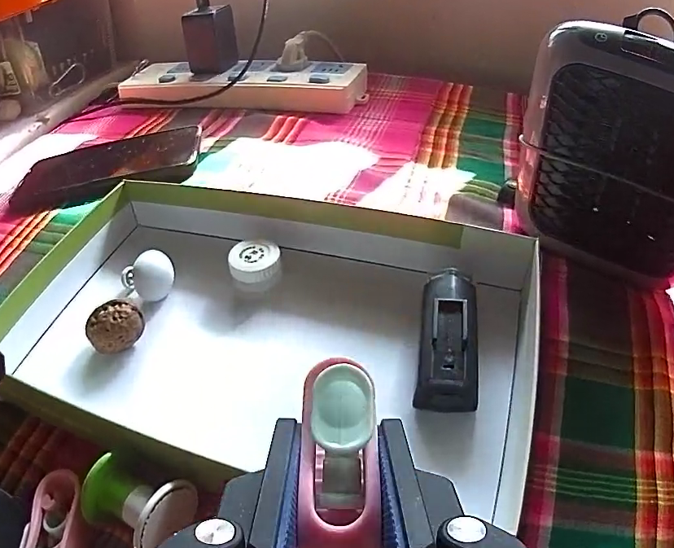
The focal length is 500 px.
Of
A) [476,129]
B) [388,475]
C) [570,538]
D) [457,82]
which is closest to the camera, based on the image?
[388,475]

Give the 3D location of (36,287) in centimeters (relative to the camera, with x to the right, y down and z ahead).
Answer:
(-15.6, 0.4, 22.8)

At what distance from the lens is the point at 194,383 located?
214 millimetres

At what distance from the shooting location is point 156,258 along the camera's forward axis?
24.6 cm

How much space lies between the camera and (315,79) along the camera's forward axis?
42.1cm

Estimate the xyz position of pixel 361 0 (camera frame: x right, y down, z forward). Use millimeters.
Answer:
(28, -311, 508)

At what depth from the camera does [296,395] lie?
20.9 cm

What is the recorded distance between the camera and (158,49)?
62.5cm

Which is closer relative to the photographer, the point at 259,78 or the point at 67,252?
the point at 67,252

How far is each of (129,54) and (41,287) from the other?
54.4 centimetres

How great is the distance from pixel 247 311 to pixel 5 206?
10.37 inches

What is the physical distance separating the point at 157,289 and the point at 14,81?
476 mm

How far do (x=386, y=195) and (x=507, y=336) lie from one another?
13.4cm

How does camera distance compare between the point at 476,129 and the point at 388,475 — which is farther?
the point at 476,129

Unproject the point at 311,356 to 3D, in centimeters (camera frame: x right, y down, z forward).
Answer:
(-1.2, 3.7, 22.4)

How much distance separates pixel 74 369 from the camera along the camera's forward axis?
22.0 centimetres

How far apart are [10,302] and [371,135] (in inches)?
11.41

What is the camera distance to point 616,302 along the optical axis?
0.243 metres

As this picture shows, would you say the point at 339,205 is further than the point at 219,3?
No

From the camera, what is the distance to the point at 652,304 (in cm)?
24.1

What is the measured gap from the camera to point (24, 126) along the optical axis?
0.492 metres

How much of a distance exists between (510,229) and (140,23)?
593 mm

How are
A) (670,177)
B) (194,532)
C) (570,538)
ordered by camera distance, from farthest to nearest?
(670,177) → (570,538) → (194,532)
